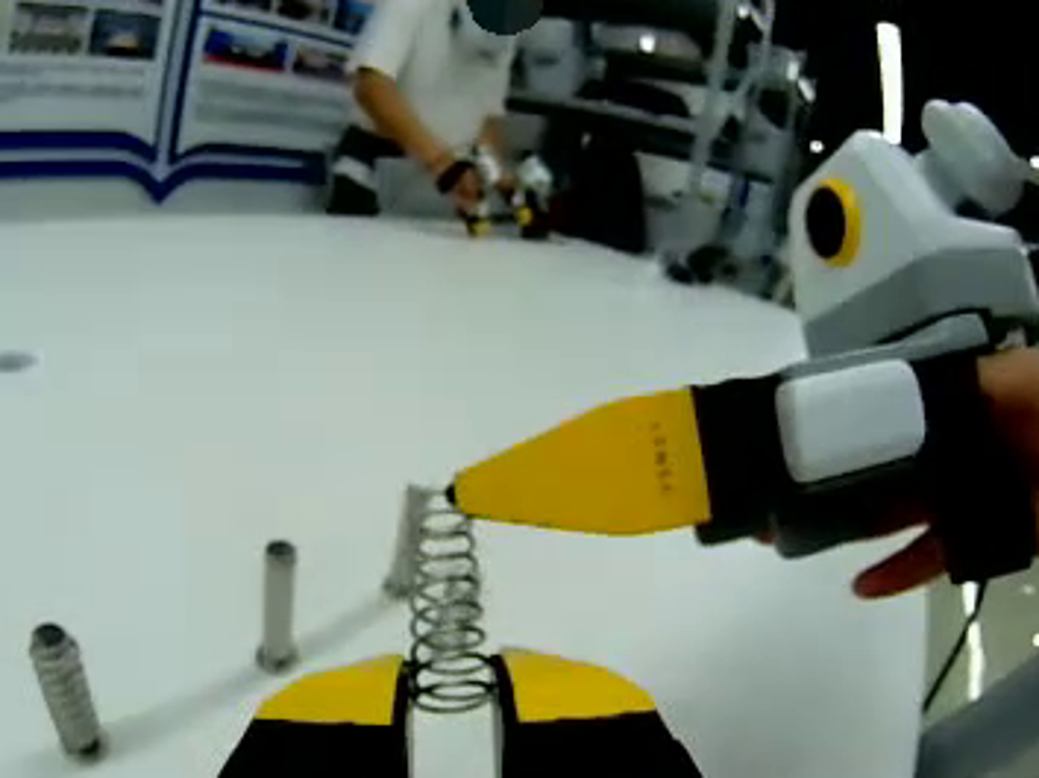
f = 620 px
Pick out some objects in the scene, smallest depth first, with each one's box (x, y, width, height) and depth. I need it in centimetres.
1. metal cylindrical peg: [29, 622, 77, 135], 13.8 cm
2. metal cylindrical peg: [255, 540, 41, 132], 21.5 cm

